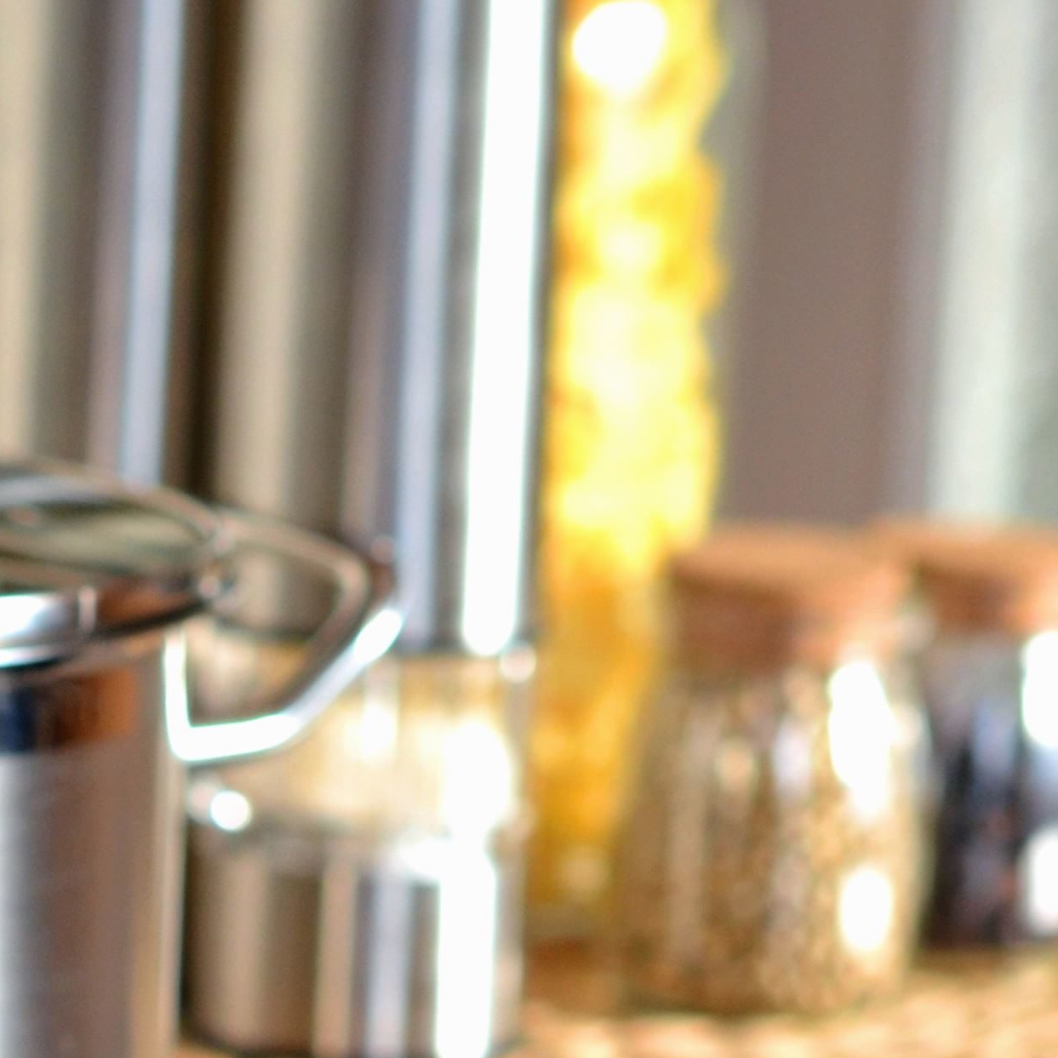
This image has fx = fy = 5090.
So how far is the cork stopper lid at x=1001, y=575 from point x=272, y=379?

They're about 178 mm apart.

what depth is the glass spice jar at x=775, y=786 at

Depth: 1069 mm.

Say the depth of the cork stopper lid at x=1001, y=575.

The depth is 1109 mm.

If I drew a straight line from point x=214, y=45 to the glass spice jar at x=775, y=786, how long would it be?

Around 194 mm.

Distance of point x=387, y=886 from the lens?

About 1033 mm.

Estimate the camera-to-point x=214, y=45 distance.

About 1048 mm.

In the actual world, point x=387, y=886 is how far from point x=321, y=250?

Close to 130 mm.

